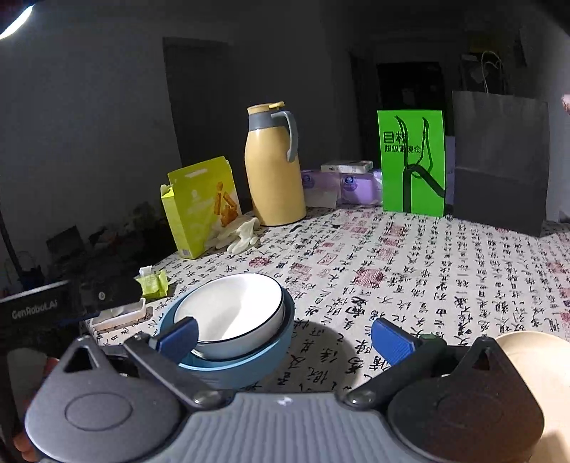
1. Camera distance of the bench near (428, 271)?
approx. 16.0 in
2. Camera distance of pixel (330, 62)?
approx. 90.1 in
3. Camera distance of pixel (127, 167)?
approx. 84.5 in
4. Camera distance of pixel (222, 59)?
approx. 106.6 in
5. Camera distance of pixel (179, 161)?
approx. 104.8 in
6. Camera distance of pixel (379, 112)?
approx. 23.0 in
